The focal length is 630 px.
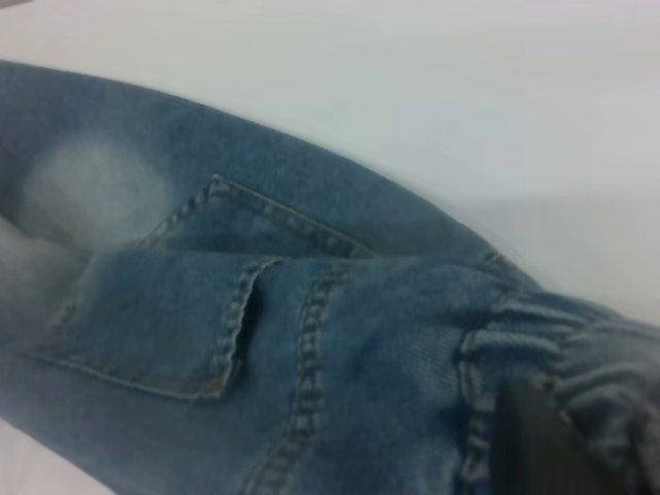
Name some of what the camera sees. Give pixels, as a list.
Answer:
- back pocket (166, 321)

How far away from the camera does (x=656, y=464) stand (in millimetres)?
109
